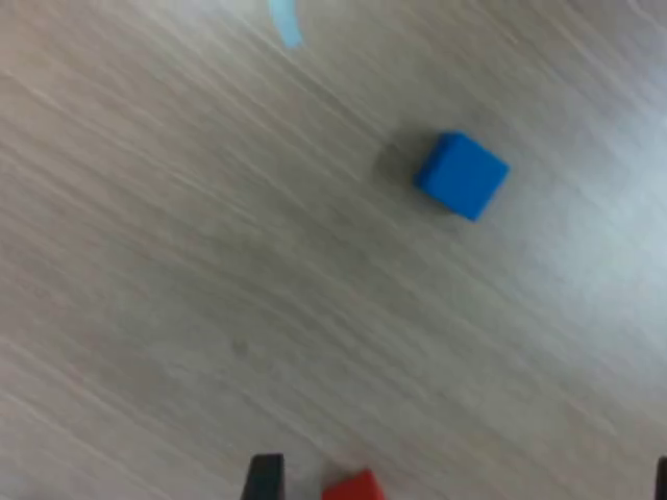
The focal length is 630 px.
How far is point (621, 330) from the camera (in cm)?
29.0
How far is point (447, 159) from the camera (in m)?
0.24
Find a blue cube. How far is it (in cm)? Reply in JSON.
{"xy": [462, 174], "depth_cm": 24.5}
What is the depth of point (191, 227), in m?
0.27
